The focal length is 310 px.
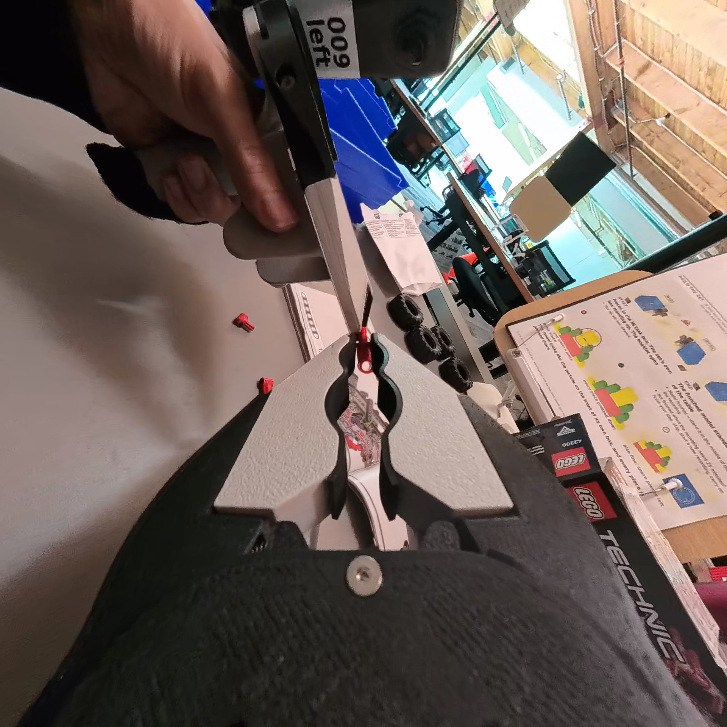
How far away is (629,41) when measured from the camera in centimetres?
458.8

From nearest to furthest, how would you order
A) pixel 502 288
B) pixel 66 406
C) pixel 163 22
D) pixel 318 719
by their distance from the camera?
pixel 318 719
pixel 163 22
pixel 66 406
pixel 502 288

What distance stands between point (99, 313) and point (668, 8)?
21.039 ft

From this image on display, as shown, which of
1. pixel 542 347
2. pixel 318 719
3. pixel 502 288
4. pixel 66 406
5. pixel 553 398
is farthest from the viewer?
pixel 502 288

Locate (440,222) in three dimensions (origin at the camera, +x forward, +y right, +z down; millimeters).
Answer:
(4682, 1189, -2171)

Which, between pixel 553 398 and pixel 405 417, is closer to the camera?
pixel 405 417

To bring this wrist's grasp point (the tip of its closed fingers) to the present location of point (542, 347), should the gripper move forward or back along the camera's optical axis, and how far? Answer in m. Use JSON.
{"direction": "forward", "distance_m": 0.278}

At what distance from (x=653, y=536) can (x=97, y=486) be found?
412mm

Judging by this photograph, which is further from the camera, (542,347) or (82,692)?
(542,347)

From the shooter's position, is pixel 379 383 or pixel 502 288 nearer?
pixel 379 383

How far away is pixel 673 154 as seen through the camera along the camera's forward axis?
16.259ft

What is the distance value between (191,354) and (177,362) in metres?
0.011

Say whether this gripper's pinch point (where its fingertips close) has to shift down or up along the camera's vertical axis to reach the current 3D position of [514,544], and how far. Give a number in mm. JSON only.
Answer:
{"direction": "down", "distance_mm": 49}

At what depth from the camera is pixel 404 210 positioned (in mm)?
786

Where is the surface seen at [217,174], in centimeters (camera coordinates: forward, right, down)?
(15.1, -7.2, -9.4)

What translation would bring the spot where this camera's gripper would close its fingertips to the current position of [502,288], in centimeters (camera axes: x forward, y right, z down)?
(179.2, 88.7, -46.5)

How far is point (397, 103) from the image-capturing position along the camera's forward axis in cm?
303.3

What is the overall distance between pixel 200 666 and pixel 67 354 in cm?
18.0

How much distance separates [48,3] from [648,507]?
0.575m

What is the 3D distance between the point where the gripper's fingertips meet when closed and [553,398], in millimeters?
358

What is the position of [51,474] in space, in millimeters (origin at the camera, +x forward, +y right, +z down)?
(132, -135, 48)

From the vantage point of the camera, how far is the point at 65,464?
137 mm

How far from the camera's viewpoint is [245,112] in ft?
0.428

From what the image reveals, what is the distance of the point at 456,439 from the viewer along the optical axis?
0.079 meters

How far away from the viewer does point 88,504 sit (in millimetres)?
136

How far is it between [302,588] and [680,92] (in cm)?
727.2

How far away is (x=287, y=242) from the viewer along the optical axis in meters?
0.139
